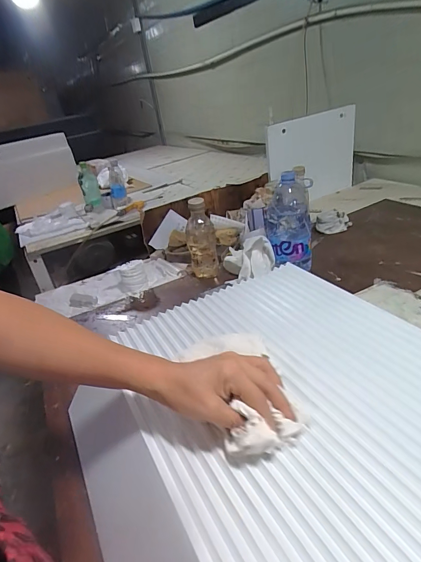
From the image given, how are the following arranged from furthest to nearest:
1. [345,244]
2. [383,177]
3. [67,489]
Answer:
1. [383,177]
2. [345,244]
3. [67,489]

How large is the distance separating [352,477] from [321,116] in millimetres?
1448

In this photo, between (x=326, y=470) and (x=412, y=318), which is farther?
(x=412, y=318)

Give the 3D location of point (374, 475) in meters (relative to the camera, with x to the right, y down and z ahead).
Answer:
(0.155, 0.184, 0.336)

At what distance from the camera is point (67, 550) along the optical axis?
1.406 feet

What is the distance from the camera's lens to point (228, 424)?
35.0cm

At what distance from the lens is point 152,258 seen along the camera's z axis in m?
1.19

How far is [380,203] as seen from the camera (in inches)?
50.41

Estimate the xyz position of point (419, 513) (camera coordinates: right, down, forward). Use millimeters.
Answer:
(179, 198, 303)

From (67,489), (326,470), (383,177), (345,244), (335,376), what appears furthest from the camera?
(383,177)

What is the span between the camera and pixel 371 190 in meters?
1.50

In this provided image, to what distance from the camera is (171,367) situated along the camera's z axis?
1.239 ft

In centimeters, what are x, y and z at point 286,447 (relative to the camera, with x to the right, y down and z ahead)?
(7.8, 17.1, 36.5)

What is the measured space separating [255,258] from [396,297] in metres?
0.38

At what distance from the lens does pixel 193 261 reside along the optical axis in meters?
1.00

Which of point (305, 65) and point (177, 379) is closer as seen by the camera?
point (177, 379)

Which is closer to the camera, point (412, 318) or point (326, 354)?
point (326, 354)

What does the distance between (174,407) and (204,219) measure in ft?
2.05

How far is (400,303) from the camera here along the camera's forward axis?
56.6 cm

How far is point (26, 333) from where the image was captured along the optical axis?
14.98 inches

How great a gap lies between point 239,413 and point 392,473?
15.2cm

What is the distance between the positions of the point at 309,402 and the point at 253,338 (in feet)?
0.36

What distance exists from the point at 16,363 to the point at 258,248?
0.65 m
